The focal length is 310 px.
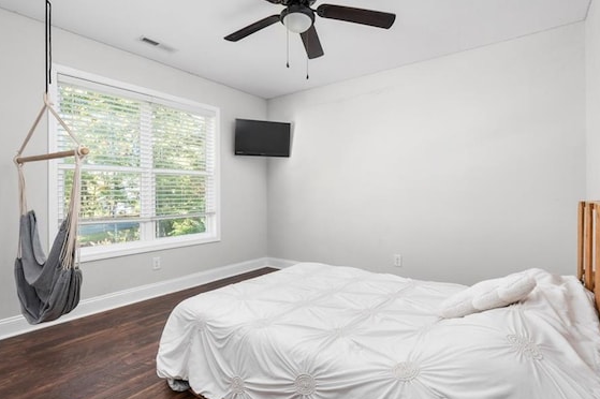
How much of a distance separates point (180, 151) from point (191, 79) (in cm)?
91

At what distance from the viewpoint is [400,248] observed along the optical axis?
3656mm

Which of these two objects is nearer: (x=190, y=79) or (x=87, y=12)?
(x=87, y=12)

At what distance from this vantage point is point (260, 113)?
4.83 metres

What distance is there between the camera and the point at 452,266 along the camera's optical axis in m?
3.33

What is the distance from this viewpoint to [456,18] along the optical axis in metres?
2.62

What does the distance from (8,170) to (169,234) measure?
1.64m

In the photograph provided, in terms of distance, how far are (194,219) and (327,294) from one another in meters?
2.59

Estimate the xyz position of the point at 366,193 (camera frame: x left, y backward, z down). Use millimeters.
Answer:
(-839, -3916, -77)

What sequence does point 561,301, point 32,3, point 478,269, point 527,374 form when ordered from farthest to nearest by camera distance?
point 478,269 > point 32,3 > point 561,301 > point 527,374

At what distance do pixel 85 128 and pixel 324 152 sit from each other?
2731 millimetres

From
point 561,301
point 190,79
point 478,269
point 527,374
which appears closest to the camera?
point 527,374

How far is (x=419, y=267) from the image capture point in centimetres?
354

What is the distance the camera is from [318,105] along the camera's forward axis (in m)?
4.34

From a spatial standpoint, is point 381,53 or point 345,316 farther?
point 381,53

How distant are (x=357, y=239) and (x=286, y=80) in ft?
7.50

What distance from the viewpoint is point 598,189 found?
2274 millimetres

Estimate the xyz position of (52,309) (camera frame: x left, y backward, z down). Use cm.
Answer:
(162, -207, 72)

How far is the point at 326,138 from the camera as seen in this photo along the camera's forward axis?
426 centimetres

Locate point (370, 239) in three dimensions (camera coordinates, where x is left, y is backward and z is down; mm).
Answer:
(-885, -3889, 499)

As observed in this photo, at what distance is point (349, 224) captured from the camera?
4073 mm

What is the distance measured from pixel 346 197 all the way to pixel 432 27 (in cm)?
210
